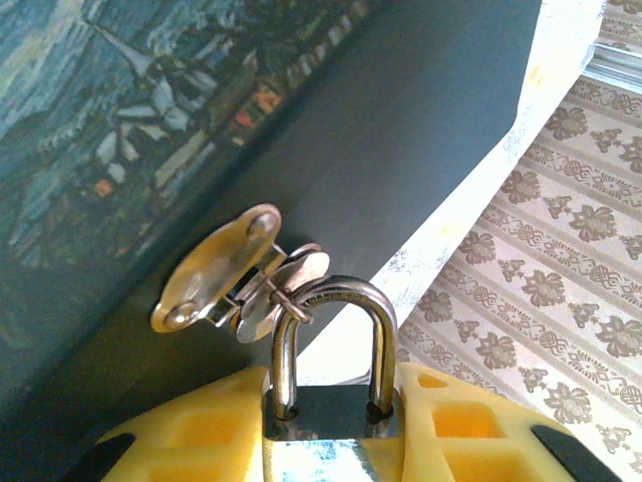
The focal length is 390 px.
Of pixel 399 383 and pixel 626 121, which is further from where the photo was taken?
pixel 626 121

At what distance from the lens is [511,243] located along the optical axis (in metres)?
0.736

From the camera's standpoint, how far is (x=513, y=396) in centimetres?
68.9

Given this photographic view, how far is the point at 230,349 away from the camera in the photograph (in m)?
0.080

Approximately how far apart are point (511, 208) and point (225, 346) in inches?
30.44

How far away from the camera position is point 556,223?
0.707m

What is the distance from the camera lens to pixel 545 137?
0.741 meters

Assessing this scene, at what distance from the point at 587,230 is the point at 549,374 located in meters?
0.260

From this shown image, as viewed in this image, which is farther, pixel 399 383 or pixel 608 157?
pixel 608 157

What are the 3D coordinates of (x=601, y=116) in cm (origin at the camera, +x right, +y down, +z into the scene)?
(50.4, -22.7, 70.3)

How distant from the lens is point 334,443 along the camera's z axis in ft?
0.230

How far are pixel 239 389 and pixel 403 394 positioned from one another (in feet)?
0.109

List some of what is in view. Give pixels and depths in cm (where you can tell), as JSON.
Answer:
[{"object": "keys", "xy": [216, 273], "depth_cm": 6.1}, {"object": "swirly painted lid", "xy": [100, 89], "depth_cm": 5.0}, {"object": "dark blue box", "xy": [381, 131]}, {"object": "small silvery padlock", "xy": [325, 415], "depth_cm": 7.6}]

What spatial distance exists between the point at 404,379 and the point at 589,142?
806 mm

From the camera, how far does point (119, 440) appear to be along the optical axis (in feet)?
0.204

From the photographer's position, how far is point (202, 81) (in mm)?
53

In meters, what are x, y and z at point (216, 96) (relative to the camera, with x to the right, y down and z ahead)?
(-0.015, -0.020, 0.053)

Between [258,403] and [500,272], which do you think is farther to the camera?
[500,272]
